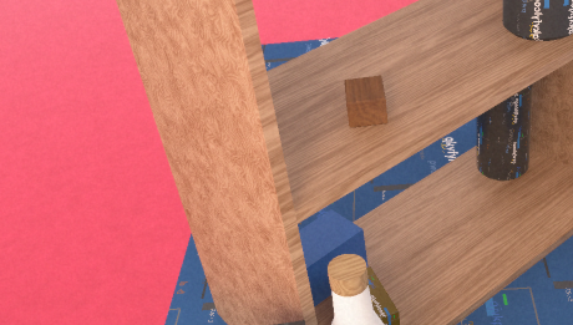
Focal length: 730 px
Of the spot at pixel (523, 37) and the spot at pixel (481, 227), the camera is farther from the spot at pixel (481, 227).
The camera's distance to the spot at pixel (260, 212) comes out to fifty-eight centimetres.
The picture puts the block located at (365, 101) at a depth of sixty-three centimetres.
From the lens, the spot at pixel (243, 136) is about fifty-four centimetres away.
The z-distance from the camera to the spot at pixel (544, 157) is ninety-eight centimetres.
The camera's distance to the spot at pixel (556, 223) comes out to eighty-six centimetres.
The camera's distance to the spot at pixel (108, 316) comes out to two hundred twenty-four centimetres.
